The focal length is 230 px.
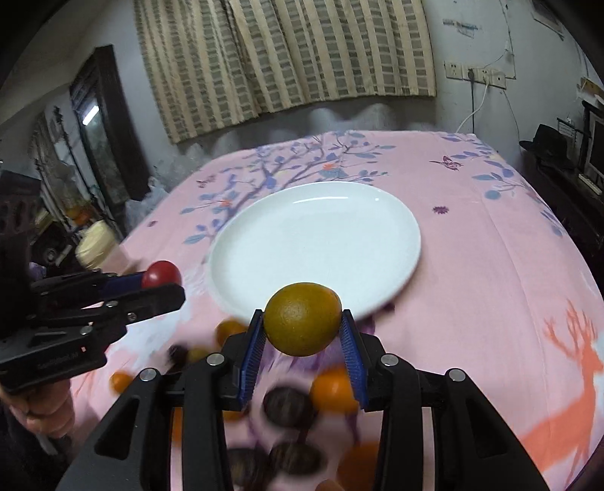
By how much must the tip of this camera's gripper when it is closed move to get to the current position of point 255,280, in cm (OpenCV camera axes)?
(-5.8, -0.9, 14.1)

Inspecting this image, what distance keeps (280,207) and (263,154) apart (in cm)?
36.8

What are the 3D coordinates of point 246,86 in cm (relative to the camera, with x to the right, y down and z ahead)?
(-24.1, -72.0, 76.6)

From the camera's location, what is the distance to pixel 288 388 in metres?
0.158

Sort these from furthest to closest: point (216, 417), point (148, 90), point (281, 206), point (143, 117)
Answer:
point (143, 117) > point (148, 90) > point (281, 206) > point (216, 417)

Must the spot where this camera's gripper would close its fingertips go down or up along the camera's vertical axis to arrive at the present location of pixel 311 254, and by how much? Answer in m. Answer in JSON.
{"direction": "up", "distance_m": 0.040}

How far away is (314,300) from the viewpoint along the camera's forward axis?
0.106 m

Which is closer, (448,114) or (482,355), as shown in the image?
(482,355)

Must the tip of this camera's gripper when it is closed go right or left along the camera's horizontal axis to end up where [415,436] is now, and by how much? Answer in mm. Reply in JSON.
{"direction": "right", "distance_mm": 28}

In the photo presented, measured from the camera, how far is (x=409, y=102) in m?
0.805

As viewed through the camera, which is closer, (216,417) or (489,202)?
(216,417)

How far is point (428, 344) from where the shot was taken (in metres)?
0.171

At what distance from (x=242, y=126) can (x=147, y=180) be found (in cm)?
87.2

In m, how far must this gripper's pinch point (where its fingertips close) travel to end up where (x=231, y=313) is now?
0.102

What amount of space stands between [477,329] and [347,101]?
3.491ft

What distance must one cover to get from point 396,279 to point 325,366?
0.335 feet

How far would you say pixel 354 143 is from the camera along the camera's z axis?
1.786ft

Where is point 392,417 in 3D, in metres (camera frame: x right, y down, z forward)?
(0.025, 0.044, 0.050)

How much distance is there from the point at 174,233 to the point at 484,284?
519 millimetres

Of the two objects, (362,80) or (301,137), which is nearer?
(362,80)

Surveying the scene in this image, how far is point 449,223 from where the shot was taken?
26.6 centimetres

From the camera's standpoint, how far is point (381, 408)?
0.211 ft

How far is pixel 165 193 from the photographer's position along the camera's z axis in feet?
3.827

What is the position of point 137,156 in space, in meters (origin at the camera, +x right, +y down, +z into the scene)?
(-1.180, -0.719, 1.222)

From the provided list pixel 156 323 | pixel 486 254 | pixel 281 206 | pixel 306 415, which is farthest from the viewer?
pixel 281 206

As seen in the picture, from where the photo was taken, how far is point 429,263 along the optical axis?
0.233 meters
